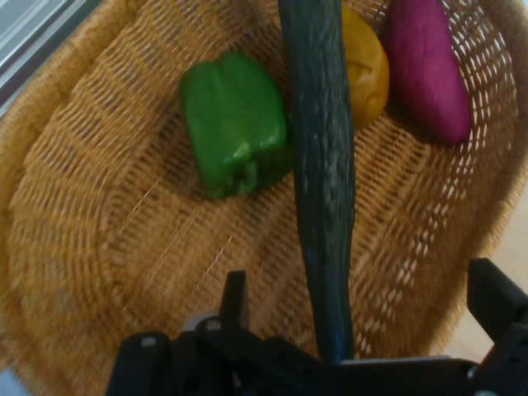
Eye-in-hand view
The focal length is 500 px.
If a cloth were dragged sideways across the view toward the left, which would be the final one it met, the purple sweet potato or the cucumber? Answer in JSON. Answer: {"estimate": "the cucumber"}
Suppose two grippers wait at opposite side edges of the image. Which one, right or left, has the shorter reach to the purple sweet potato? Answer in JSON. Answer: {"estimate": "right"}
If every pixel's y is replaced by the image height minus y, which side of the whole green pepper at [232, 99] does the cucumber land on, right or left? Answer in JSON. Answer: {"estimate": "right"}
